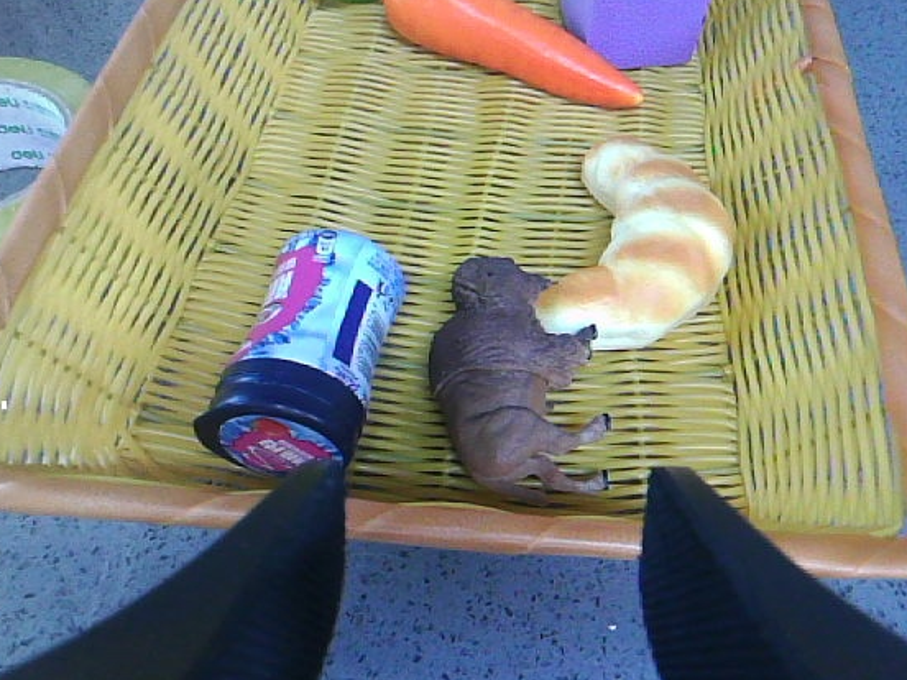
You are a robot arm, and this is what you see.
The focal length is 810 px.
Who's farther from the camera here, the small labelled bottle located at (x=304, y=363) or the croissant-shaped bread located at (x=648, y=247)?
the croissant-shaped bread

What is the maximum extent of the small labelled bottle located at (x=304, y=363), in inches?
3.5 in

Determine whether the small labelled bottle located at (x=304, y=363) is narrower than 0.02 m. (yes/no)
no

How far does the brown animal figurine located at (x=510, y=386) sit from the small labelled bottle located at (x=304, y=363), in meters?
0.071 m

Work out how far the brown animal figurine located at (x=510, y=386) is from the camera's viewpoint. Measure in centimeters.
27.9 cm

